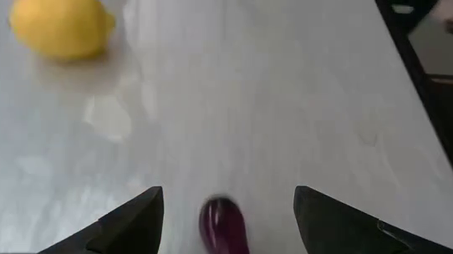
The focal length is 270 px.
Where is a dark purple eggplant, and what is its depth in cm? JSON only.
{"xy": [228, 246], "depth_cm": 14.5}
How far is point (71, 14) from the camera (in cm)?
18.2
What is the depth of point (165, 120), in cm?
20.0
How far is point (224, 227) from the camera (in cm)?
14.7
